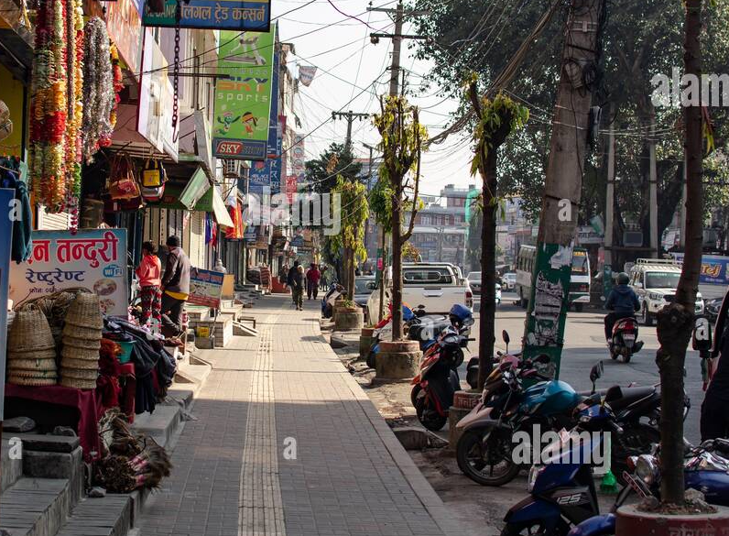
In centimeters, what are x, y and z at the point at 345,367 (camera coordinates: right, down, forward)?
(-38, 200, 2130)

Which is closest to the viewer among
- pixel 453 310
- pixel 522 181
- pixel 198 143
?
pixel 453 310

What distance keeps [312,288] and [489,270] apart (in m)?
41.6

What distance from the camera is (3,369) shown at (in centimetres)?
494

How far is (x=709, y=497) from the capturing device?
6.35 metres

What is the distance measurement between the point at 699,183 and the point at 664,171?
1759 inches

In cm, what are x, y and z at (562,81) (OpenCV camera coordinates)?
(207, -196, 1128)

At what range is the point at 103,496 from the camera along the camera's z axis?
23.7ft

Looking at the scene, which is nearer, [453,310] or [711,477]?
[711,477]

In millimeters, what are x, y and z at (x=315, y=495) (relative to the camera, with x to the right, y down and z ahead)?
(-421, 1940, 9090)

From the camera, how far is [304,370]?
19.2 metres

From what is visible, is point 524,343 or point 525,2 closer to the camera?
point 524,343

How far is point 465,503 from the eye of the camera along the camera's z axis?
954cm

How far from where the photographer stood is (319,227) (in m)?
66.3

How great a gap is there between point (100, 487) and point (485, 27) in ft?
113

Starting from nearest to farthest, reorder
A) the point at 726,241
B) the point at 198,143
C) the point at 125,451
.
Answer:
the point at 125,451
the point at 198,143
the point at 726,241

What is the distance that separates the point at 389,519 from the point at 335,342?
19106 mm

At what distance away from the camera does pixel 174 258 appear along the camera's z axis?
55.7 feet

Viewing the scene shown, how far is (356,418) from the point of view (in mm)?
13599

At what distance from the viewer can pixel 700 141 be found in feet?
19.3

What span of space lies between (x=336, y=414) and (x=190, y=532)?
6.39 metres

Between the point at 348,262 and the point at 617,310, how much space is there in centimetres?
1602

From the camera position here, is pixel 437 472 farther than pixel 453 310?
No
